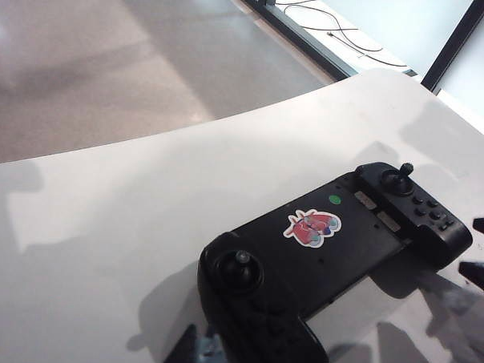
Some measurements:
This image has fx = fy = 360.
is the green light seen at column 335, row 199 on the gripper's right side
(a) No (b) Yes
b
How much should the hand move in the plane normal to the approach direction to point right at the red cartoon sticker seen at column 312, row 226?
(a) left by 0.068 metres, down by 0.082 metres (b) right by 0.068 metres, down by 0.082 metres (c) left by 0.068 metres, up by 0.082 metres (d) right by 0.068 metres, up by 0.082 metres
b
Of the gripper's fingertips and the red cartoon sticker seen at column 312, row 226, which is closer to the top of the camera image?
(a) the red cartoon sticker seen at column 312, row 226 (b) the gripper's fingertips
a
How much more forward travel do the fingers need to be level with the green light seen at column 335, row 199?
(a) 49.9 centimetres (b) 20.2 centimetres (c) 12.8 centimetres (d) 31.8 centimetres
b
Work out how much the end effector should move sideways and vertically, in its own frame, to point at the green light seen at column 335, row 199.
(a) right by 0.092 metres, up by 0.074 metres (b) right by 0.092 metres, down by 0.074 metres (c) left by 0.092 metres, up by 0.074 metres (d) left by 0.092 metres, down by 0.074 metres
b
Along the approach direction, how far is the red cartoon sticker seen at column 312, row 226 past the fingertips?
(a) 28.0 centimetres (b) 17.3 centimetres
b
